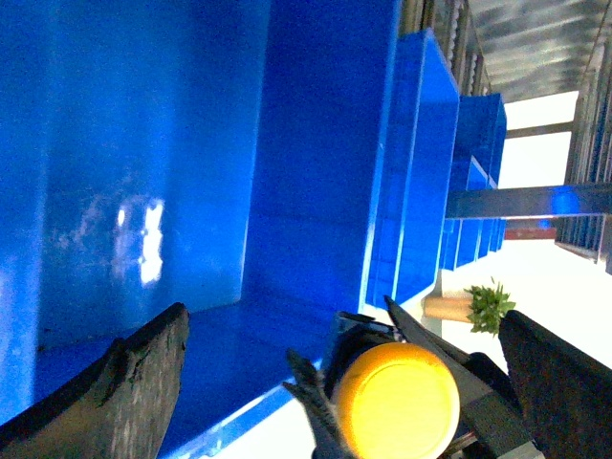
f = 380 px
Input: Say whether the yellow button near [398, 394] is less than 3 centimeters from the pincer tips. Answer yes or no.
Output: No.
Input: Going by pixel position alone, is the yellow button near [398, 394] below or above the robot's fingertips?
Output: Below.
